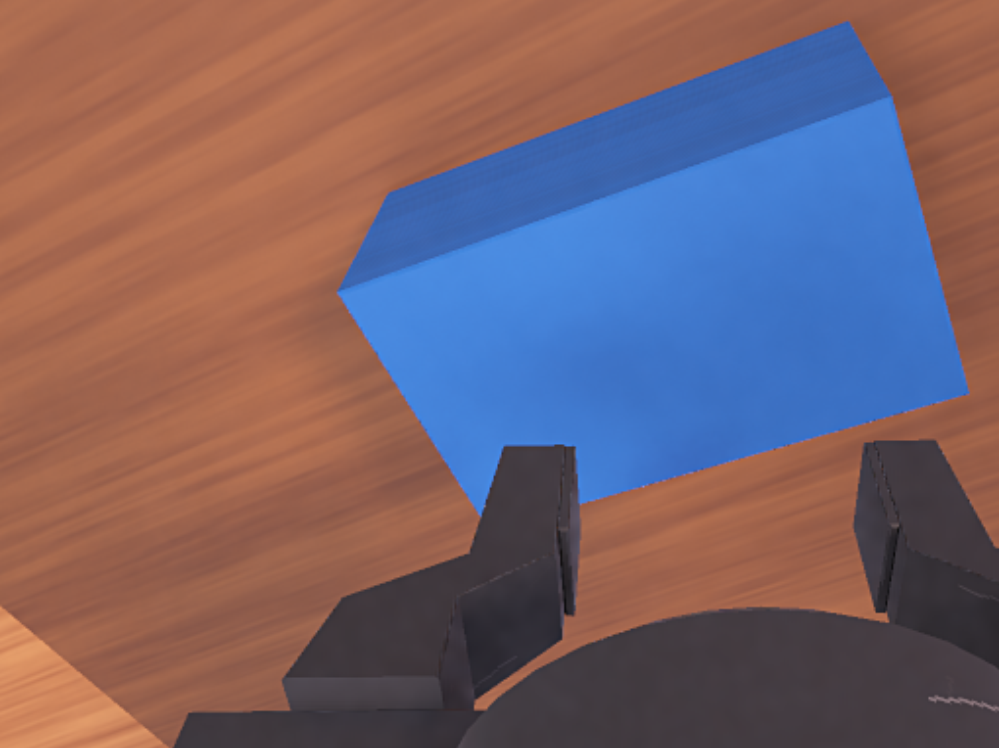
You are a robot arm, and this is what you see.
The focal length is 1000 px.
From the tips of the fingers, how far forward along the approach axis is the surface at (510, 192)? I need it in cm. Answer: 6 cm
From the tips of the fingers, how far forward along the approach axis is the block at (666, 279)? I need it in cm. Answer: 4 cm
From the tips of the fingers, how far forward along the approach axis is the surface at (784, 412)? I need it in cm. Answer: 4 cm
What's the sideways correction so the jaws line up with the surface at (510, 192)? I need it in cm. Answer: left 4 cm
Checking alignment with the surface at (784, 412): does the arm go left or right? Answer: right
